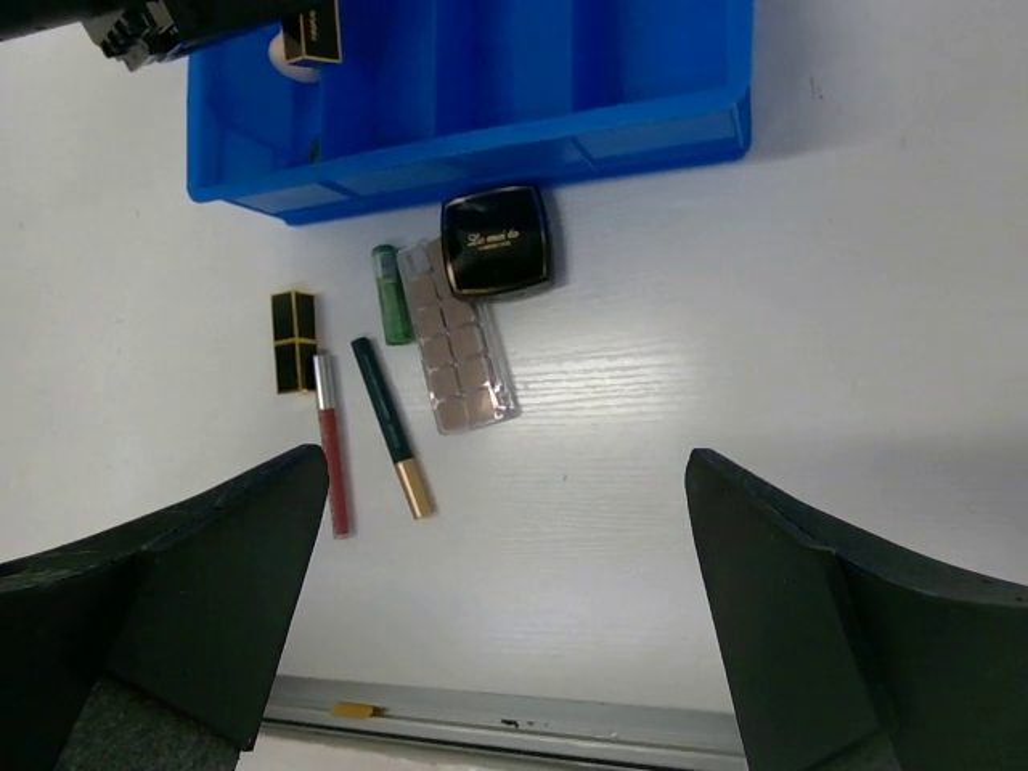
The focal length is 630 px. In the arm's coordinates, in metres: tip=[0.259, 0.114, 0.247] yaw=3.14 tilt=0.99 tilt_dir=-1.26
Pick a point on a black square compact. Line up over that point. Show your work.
Black square compact: at (498, 256)
Spot straight below the gripper: (691, 432)
Error right in the image ≈ -0.108 m
Error up in the image ≈ 0.105 m
Image right, in the arm's axes = (cos(yaw), sin(yaw)) = (cos(3.14), sin(3.14)) = (-1.000, 0.002)
Image up, in the arm's axes = (-sin(yaw), cos(yaw)) = (-0.002, -1.000)
Move = error right × image right + error up × image up = -0.108 × (-1.000, 0.002) + 0.105 × (-0.002, -1.000) = (0.108, -0.105) m
Target = tip + move = (0.259, 0.114) + (0.108, -0.105) = (0.367, 0.009) m
Distance to move = √(0.108² + (-0.105)²) = 0.151 m
Lined up already (within 0.02 m)? 0.151 ≥ 0.02, so no
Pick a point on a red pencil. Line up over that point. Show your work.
Red pencil: at (323, 362)
Spot straight below the gripper: (691, 432)
Error right in the image ≈ -0.256 m
Error up in the image ≈ 0.047 m
Image right, in the arm's axes = (cos(yaw), sin(yaw)) = (cos(3.14), sin(3.14)) = (-1.000, 0.002)
Image up, in the arm's axes = (-sin(yaw), cos(yaw)) = (-0.002, -1.000)
Move = error right × image right + error up × image up = -0.256 × (-1.000, 0.002) + 0.047 × (-0.002, -1.000) = (0.256, -0.048) m
Target = tip + move = (0.259, 0.114) + (0.256, -0.048) = (0.515, 0.066) m
Distance to move = √(0.256² + (-0.048)²) = 0.260 m
Lined up already (within 0.02 m)? 0.260 ≥ 0.02, so no
